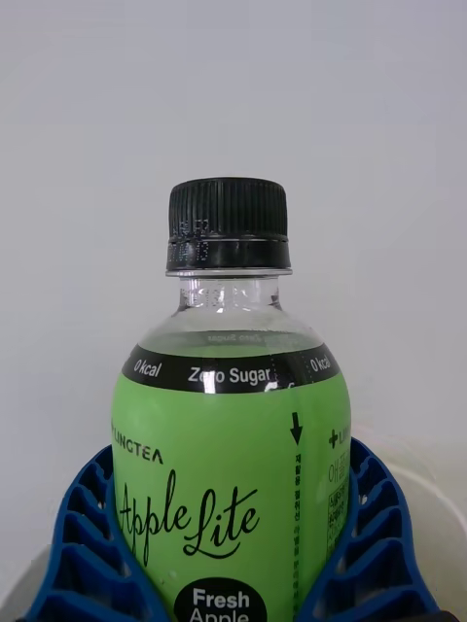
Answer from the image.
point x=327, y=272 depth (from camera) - 31.9 cm
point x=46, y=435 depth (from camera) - 41.8 cm
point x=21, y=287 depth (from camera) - 36.6 cm
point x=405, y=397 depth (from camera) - 35.1 cm
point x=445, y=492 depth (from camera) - 38.2 cm
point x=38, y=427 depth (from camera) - 41.5 cm
